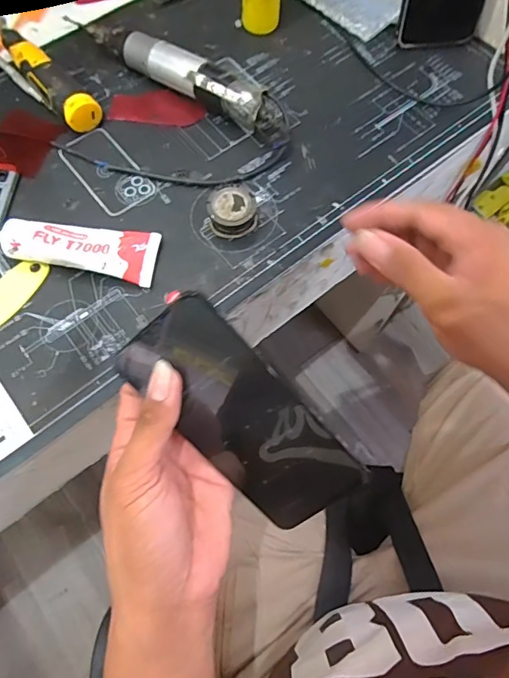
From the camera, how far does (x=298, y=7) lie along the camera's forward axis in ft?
1.534

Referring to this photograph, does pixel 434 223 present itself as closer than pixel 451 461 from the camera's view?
Yes

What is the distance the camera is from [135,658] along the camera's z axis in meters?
0.247

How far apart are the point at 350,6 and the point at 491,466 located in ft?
1.618

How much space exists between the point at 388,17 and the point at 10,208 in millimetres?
394

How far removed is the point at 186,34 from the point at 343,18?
0.499ft

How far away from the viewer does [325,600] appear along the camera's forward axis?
0.456 metres

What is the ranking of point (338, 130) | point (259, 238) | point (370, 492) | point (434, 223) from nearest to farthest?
point (434, 223)
point (259, 238)
point (338, 130)
point (370, 492)

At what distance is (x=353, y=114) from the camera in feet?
1.417

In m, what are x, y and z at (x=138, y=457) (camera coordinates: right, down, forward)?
(-0.063, 0.065, 0.257)

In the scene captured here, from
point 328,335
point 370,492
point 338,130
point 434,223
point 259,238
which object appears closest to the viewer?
point 434,223

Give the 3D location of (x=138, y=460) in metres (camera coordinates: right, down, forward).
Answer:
(-0.063, 0.066, 0.256)

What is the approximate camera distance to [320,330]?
3.846ft

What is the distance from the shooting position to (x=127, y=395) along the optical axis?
302 millimetres

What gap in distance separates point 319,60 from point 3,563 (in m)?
1.083

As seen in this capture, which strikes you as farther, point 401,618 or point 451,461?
point 451,461

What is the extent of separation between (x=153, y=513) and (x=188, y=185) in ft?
0.890

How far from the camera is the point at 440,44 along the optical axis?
0.461 m

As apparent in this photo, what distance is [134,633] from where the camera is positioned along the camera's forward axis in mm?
245

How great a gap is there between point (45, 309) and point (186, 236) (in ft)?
0.406

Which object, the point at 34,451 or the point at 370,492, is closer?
the point at 34,451

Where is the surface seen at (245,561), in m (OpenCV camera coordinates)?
(-0.010, 0.224, 0.473)

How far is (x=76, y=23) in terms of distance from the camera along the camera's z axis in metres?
0.453
